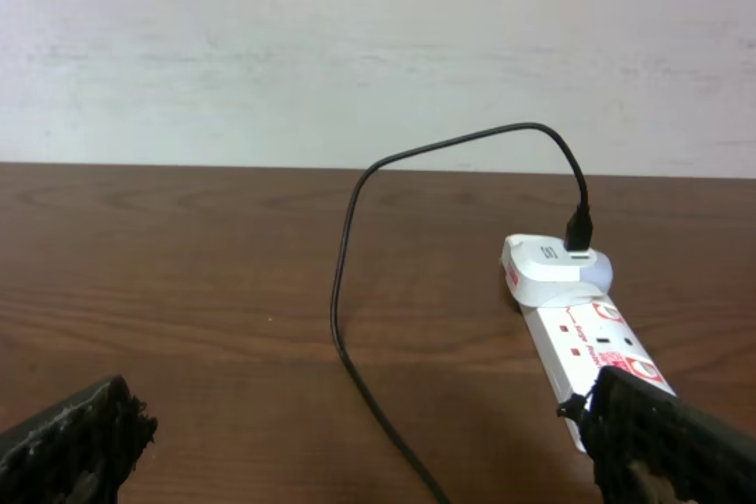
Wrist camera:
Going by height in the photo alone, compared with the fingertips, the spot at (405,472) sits lower.
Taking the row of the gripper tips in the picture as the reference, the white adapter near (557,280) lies above it.
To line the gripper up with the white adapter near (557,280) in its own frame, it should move 142 mm to the right and 80 mm down.
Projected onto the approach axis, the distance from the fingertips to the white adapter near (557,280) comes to 208 mm.
